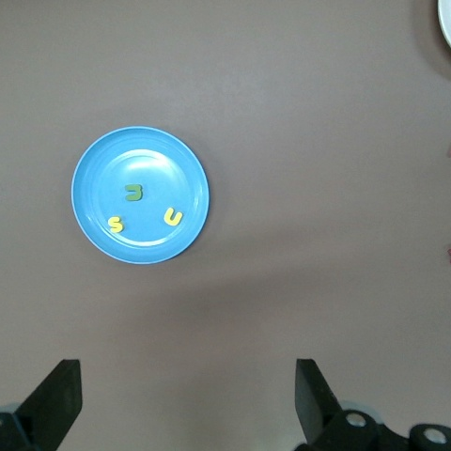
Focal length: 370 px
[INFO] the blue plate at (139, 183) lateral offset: Left 0.098 m
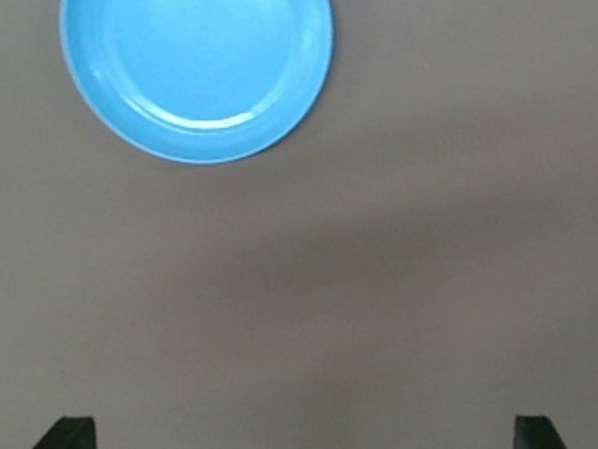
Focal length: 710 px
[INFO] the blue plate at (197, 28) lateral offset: Left 0.107 m
